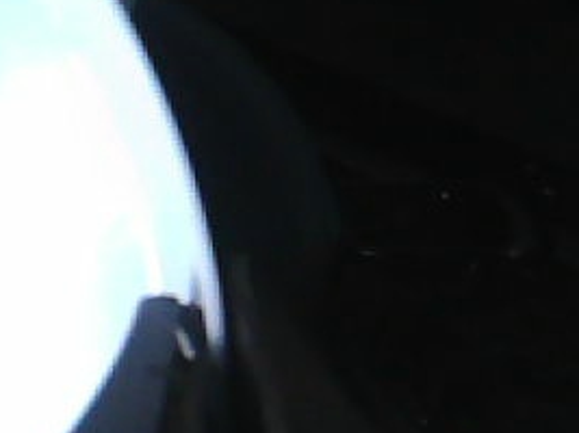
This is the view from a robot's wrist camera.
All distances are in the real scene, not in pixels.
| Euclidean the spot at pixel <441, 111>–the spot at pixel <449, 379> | 2 in |
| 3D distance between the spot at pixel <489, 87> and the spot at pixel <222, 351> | 4 in |
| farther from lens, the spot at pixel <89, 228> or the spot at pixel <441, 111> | the spot at pixel <441, 111> |
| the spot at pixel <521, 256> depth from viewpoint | 7 in |
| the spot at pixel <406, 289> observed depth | 7 in |
